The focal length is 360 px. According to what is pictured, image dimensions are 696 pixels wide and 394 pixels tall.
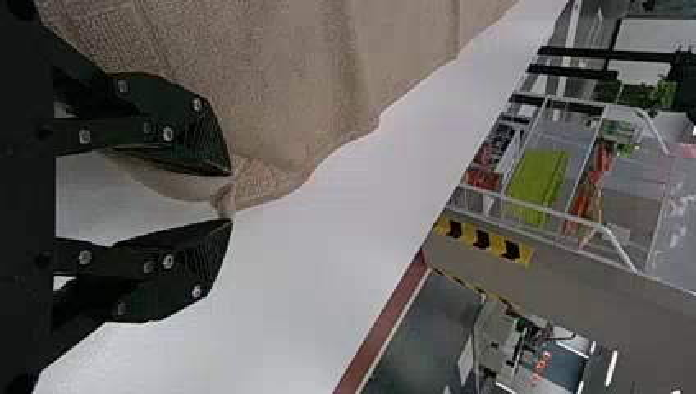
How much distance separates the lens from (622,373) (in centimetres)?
732.6

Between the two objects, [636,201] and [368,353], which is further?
[368,353]

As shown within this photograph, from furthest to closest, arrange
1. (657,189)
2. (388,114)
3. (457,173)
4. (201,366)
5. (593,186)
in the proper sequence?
1. (657,189)
2. (593,186)
3. (457,173)
4. (388,114)
5. (201,366)

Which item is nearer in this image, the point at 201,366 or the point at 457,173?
the point at 201,366

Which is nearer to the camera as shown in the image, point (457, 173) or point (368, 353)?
point (457, 173)

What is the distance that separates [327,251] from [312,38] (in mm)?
207

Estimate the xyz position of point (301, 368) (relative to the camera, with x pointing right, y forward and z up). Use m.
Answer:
(-0.058, 0.394, -0.192)

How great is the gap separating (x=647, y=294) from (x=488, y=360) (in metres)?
6.833

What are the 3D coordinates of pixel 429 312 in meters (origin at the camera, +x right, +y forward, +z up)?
(0.786, 3.687, -1.216)

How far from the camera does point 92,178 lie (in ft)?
0.660

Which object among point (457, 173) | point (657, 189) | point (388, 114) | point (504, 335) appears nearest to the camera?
point (388, 114)

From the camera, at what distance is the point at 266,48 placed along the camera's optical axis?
10.13 inches

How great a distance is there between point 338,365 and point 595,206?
1484 mm

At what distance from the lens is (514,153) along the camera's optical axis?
233.0 cm

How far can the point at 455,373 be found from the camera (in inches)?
236.01

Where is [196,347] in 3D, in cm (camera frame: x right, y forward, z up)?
(-12.3, 27.7, -11.9)

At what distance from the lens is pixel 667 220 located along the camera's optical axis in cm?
159.6

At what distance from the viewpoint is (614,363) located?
310.25 inches

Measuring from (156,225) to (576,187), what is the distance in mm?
1735

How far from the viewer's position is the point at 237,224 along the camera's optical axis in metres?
0.275

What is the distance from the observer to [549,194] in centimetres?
158.9

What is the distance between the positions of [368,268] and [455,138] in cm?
25.2

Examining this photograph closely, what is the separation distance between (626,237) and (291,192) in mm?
2389
